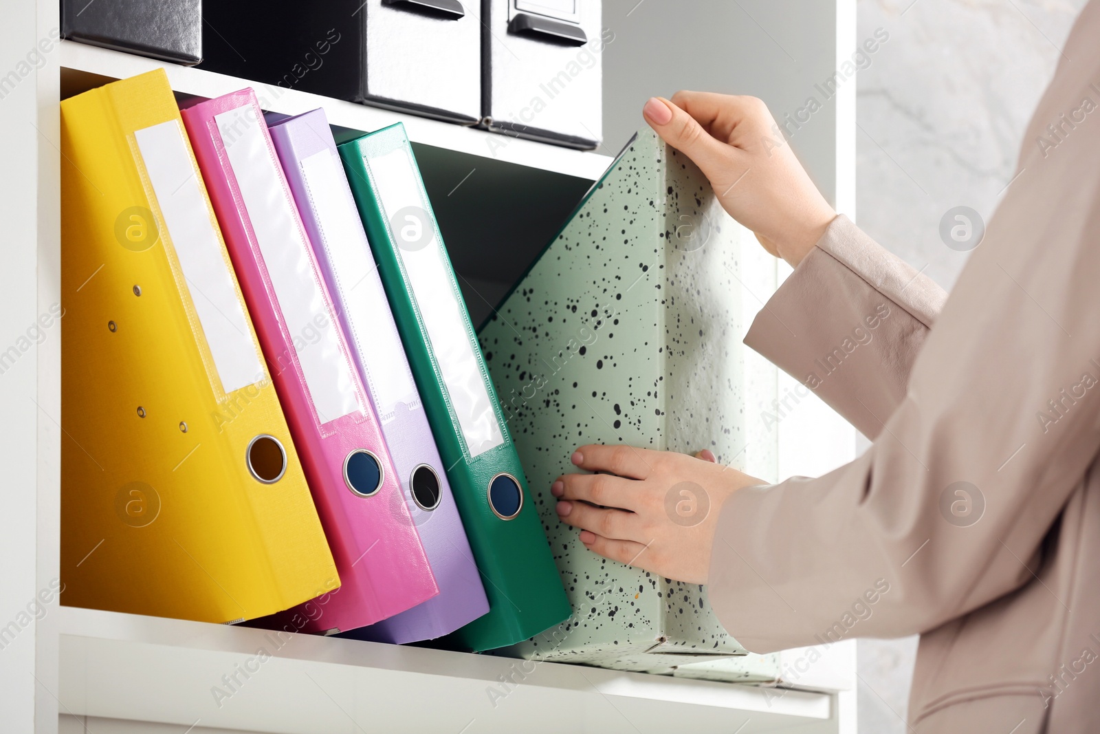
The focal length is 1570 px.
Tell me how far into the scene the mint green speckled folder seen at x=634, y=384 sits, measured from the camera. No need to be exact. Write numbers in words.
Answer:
Ninety-six centimetres
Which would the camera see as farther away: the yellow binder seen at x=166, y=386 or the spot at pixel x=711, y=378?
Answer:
The spot at pixel x=711, y=378
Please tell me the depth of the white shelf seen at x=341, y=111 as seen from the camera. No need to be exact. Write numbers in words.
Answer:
Ninety-six centimetres
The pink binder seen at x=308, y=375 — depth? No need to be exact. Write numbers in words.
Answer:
Eighty-eight centimetres
